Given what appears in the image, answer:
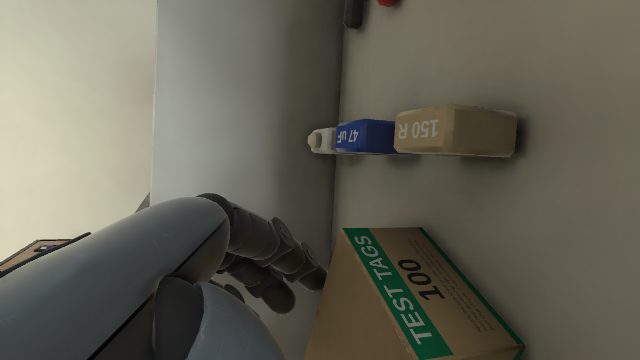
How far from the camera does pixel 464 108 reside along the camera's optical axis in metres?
0.12

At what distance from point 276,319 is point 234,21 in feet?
0.71

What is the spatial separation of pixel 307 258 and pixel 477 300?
0.261 ft

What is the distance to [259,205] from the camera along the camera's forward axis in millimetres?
271

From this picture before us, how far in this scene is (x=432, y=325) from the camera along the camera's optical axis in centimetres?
12.8

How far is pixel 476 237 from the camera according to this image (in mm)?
153

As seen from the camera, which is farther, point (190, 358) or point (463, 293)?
point (463, 293)

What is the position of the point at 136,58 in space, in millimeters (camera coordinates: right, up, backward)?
(-1151, 762, -2353)

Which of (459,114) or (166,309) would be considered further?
(459,114)

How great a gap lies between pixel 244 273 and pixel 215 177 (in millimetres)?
91

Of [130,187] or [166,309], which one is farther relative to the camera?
[130,187]

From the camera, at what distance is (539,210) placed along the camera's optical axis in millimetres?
127

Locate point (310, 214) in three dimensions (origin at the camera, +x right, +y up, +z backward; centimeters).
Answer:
(-0.7, -2.6, -28.6)

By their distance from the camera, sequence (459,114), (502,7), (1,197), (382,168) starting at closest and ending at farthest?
(459,114) < (502,7) < (382,168) < (1,197)

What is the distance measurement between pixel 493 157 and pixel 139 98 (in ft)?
8.48

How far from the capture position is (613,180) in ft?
0.35

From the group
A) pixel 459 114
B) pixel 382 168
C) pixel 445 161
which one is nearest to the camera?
pixel 459 114

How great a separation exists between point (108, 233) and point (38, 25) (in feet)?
9.05

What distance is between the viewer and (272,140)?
0.890 feet

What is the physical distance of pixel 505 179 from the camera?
0.14 metres

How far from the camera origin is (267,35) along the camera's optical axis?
26.5cm

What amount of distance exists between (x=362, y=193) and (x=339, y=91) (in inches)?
3.43

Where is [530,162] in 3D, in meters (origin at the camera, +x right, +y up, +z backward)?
(0.073, 0.006, -0.131)
